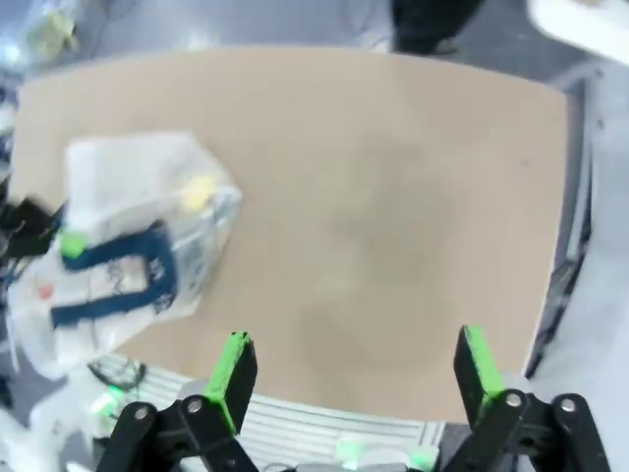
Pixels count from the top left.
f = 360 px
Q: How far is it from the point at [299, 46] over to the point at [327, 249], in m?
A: Around 0.342 m
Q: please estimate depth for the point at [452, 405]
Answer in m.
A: Around 0.540 m
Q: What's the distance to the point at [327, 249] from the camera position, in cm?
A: Around 54.6 cm
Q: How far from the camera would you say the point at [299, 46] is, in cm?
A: Around 53.0 cm
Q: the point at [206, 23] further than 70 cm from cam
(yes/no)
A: Yes
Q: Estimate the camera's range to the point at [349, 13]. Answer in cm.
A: Around 138.9 cm
